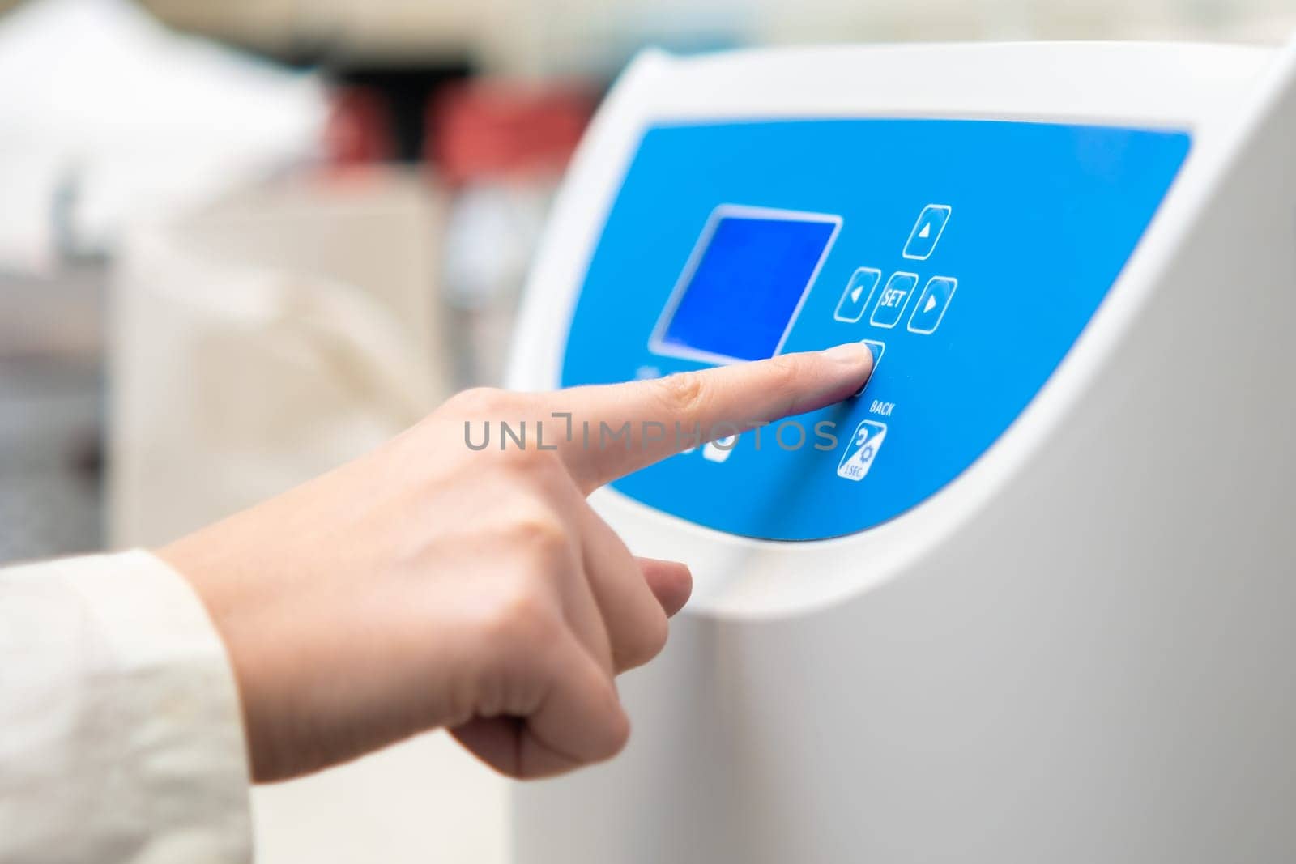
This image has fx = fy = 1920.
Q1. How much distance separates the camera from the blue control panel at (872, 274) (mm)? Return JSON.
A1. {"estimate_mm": 485}

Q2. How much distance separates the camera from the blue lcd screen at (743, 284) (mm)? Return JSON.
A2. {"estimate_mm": 516}

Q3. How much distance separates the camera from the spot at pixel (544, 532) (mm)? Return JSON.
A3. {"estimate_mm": 425}

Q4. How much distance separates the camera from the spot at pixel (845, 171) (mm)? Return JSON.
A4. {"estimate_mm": 504}

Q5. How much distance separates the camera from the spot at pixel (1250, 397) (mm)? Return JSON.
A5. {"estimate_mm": 423}

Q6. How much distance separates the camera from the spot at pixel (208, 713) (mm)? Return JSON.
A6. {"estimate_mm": 416}

